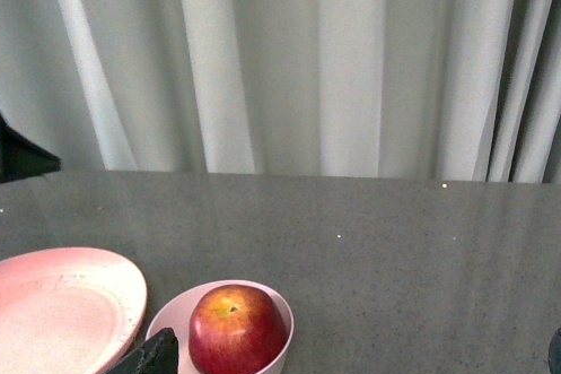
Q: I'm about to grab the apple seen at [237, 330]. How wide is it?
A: Approximately 8 centimetres.
